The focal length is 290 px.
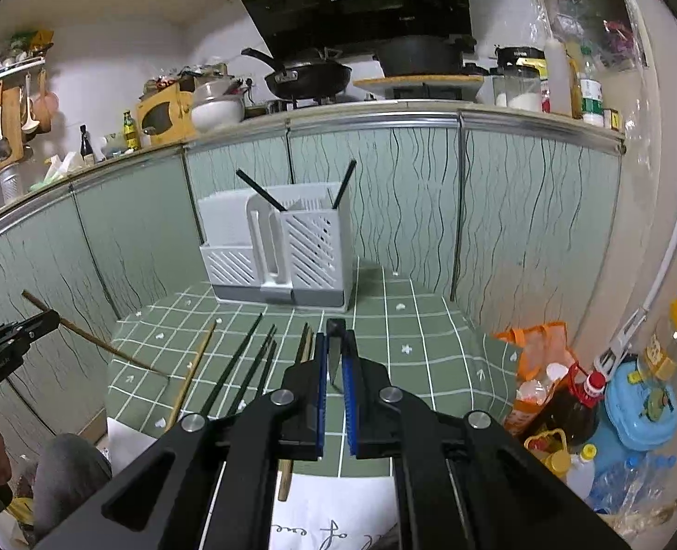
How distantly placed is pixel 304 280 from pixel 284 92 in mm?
786

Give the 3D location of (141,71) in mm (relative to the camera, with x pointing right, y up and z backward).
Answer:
(-1039, 1086, -942)

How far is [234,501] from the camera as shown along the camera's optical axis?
3.9 cm

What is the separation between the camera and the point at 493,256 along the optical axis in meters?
0.627

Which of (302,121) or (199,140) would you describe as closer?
(302,121)

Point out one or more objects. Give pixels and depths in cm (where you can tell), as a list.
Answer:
- black chopstick (335, 348)
- holder (283, 251): 41.0 cm
- wooden chopstick (99, 343)
- blue container (638, 405)
- table (427, 348): 35.1 cm

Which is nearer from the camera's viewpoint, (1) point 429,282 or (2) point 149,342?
(2) point 149,342

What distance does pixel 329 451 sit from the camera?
0.789ft

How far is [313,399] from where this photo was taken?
0.258 feet

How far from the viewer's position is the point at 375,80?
2.256 feet

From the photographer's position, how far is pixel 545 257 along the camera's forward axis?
0.571m

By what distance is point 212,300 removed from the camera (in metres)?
0.491

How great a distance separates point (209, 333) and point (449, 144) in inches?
24.00

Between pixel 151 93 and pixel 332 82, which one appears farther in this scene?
pixel 151 93

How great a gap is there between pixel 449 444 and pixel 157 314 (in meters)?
0.530

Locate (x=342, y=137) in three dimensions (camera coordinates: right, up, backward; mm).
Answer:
(11, 339, -647)

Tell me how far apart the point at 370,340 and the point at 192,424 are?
330 mm

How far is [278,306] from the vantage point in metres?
0.453
